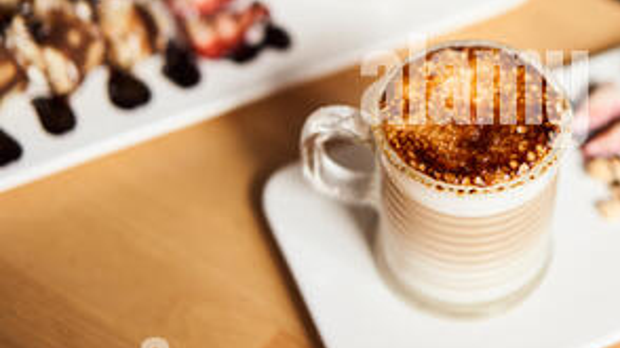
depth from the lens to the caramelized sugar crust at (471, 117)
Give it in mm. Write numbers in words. Six hundred fifty-five millimetres.
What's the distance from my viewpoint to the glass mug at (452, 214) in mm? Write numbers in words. Six hundred forty-nine millimetres.
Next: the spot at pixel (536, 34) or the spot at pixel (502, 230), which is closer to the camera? The spot at pixel (502, 230).
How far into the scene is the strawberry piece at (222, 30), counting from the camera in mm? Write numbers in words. Seven hundred eighty-two millimetres.
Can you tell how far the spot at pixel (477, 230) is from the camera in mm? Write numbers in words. Six hundred fifty-eight millimetres.
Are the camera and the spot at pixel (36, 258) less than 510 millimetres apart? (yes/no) No.
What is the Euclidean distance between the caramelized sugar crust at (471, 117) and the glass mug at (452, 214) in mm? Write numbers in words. Forty-one millimetres.
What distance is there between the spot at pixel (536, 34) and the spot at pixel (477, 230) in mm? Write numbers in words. One hundred eighty-one millimetres.
